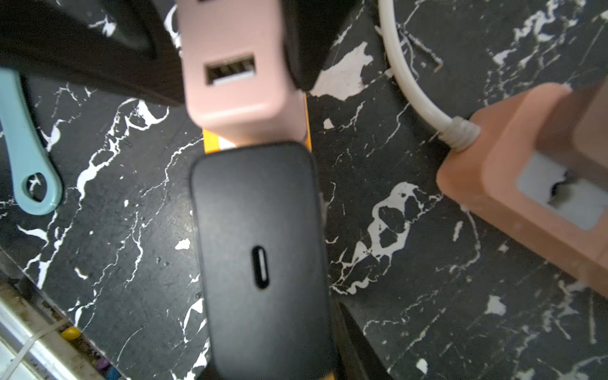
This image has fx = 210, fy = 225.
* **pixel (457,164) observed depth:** 0.106 metres
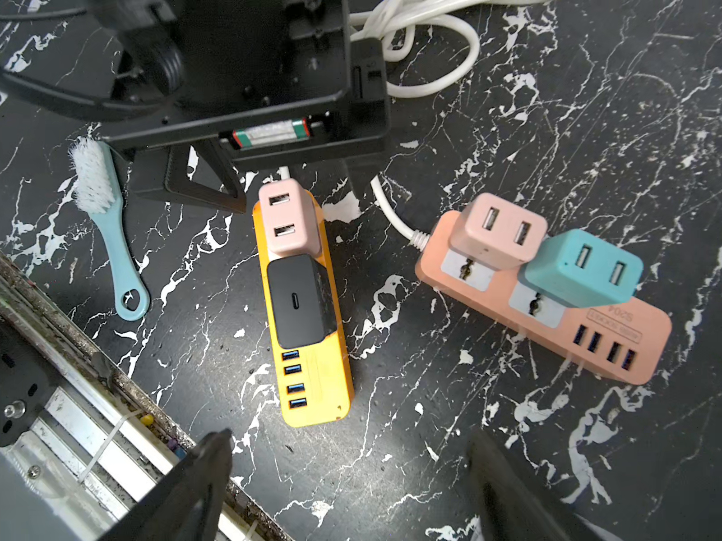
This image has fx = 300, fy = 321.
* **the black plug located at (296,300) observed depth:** 0.177 metres
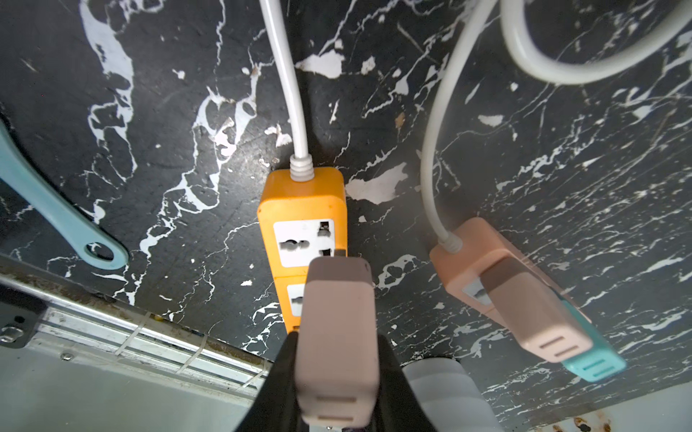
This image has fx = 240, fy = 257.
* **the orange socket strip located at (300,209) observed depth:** 0.126 metres
